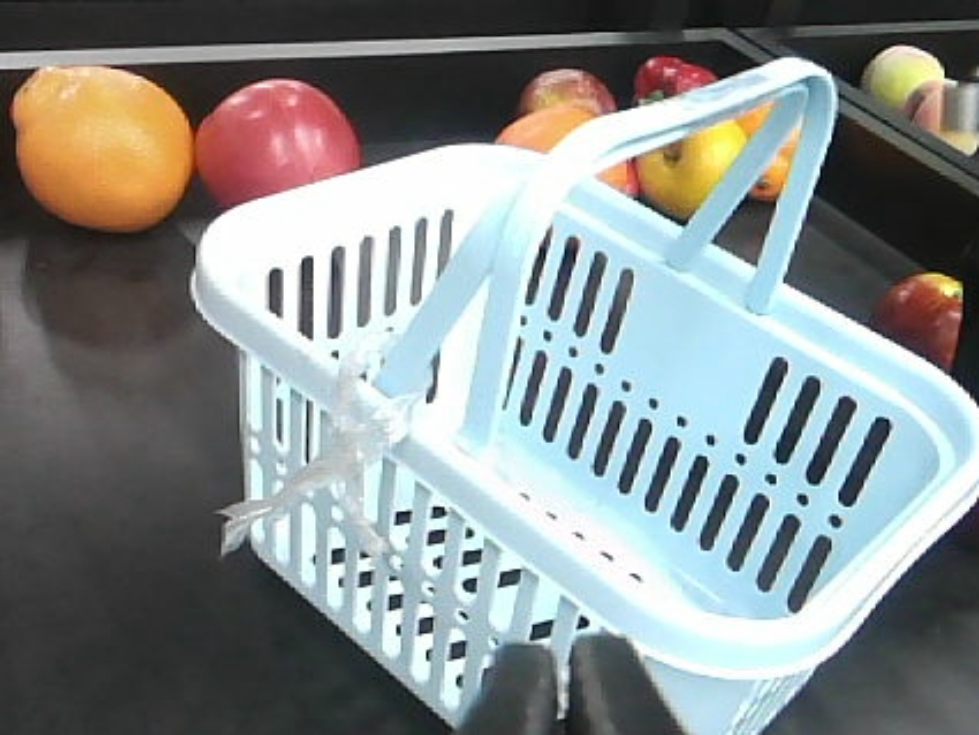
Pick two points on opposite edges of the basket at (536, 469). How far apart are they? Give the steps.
Physical size ≈ 28.3 cm
Opposite edges: (251, 543), (931, 367)
Apparent size = √((931 − 251)² + (543 − 367)²) = 702 px
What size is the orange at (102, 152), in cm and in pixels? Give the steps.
Physical size ≈ 9.0 cm
Opposite edges: (102, 67), (102, 229)
Apparent size = 229 − 67 = 162 px
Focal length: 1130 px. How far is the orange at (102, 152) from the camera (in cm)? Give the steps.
Distance from the camera = focal length × physical size / apparent size = 1130 × 9.0 / 162 = 62.8 cm
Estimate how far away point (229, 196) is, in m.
0.670
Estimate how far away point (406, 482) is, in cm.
42.8
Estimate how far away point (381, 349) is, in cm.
51.4
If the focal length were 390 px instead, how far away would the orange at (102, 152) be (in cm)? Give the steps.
Distance from the camera = focal length × physical size / apparent size = 390 × 9.0 / 162 = 21.7 cm
